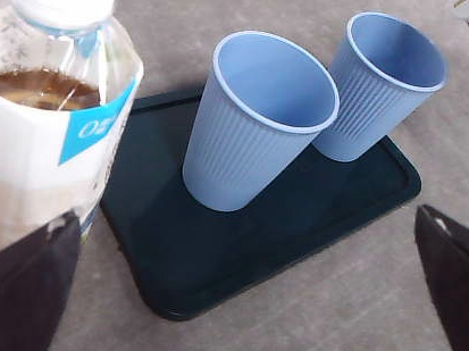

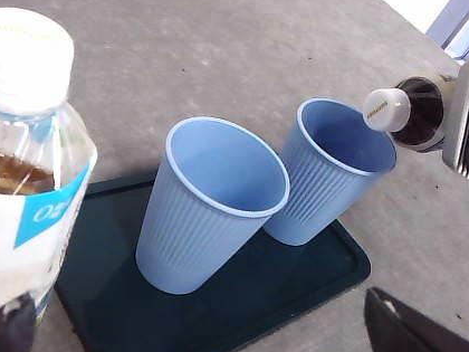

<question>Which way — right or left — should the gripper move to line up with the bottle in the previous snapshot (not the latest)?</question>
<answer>left</answer>
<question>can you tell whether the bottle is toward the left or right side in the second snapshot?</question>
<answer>left</answer>
